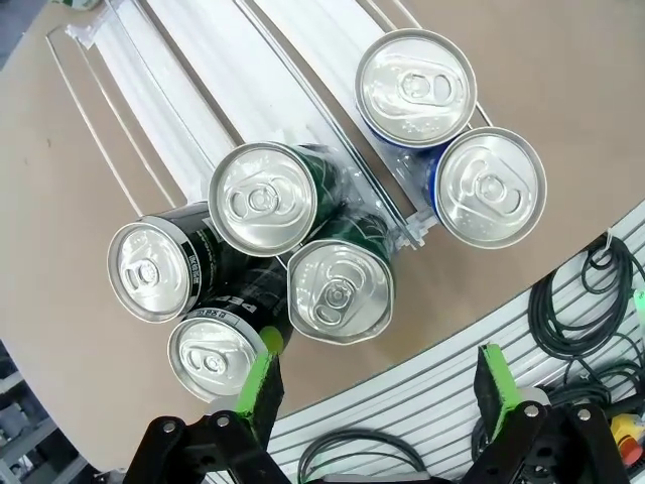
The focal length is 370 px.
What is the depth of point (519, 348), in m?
0.440
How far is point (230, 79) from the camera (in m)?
0.278
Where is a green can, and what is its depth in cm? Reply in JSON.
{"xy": [274, 191], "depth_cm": 15.6}
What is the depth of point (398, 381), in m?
0.478
